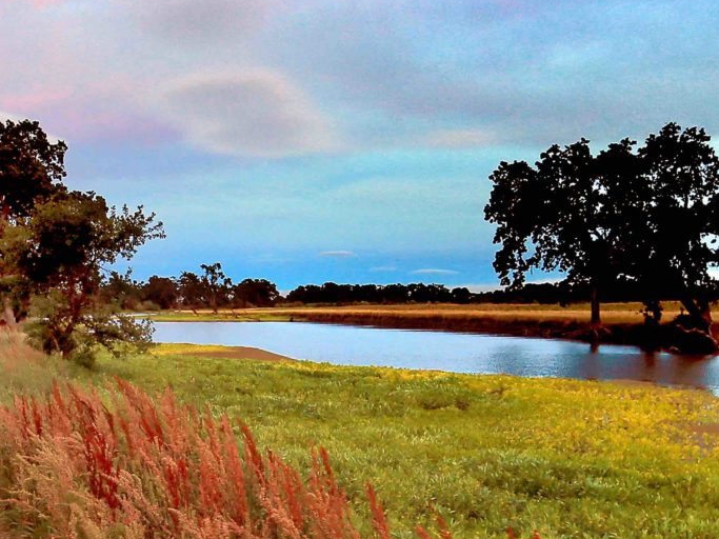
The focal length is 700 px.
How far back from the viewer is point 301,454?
8591 mm

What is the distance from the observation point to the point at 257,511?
457 cm

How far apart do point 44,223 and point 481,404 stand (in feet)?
43.6

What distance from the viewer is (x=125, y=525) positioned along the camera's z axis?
4.00m

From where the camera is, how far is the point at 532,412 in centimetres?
1531

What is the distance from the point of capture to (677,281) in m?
42.9

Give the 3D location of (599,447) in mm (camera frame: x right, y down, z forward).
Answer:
(3302, 2762, 11171)

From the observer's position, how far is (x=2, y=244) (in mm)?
19872

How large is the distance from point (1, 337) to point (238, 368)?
27.6ft

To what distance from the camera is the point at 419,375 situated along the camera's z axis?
22.7 metres

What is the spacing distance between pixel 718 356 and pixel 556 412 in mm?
29390

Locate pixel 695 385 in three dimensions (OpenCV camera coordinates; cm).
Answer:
(1036, 426, 2616)

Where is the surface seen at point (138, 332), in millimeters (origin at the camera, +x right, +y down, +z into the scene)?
(-6420, 1801, 19199)

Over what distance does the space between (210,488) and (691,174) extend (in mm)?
44124

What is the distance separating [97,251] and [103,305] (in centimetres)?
190

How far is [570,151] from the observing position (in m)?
47.6

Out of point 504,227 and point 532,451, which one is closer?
point 532,451

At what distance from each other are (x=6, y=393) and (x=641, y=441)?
32.0ft

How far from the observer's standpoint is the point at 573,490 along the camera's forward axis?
801 cm
